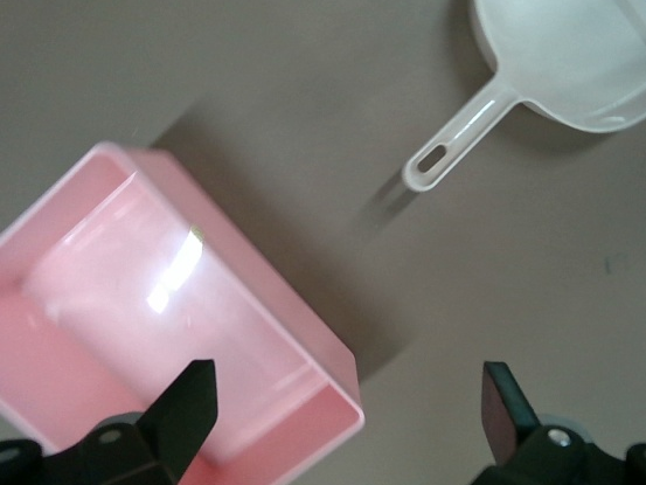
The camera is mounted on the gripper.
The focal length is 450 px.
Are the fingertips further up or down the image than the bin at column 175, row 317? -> The fingertips are further down in the image.
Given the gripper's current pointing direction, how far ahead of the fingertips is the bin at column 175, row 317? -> Estimated 30.8 cm.
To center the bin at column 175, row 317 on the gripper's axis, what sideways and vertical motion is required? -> Move the gripper 20.4 cm to the left and 7.1 cm down.
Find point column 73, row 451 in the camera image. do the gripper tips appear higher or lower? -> The gripper tips are higher in the camera image.
